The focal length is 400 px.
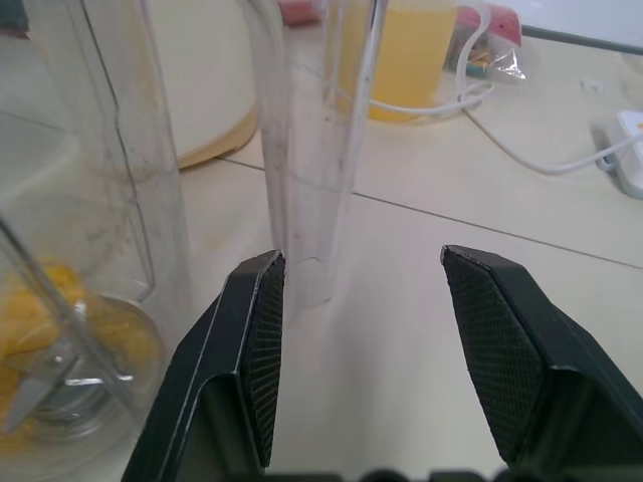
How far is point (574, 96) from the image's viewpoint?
0.401 m

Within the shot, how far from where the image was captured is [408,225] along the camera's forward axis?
0.254 metres

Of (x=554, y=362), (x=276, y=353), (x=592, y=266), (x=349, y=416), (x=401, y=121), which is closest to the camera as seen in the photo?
(x=554, y=362)

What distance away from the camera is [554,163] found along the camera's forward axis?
31.7cm

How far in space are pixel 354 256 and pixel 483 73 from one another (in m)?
0.295

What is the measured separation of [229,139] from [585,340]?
256mm

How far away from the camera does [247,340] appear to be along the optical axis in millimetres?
65

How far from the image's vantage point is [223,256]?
220mm

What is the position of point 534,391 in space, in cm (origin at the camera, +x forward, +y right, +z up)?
(6.1, 3.3, -2.3)

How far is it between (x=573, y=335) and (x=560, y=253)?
0.216 meters

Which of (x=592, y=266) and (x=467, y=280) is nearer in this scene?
(x=467, y=280)

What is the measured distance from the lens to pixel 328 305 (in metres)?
0.206

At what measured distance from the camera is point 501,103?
37.6cm

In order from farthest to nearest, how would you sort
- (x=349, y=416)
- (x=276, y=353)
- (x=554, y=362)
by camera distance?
(x=349, y=416) > (x=276, y=353) > (x=554, y=362)

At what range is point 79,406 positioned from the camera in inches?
6.27

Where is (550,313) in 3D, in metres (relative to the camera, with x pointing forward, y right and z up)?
(0.067, 0.039, -0.012)

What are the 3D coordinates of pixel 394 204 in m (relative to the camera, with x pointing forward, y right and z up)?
(0.268, 0.050, 0.026)

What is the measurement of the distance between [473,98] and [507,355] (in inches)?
13.80

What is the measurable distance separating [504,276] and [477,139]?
11.49 inches

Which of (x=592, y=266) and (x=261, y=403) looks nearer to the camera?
(x=261, y=403)

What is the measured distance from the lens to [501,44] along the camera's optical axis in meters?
0.435

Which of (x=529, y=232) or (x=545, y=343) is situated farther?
(x=529, y=232)

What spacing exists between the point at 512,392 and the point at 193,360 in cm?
5.3
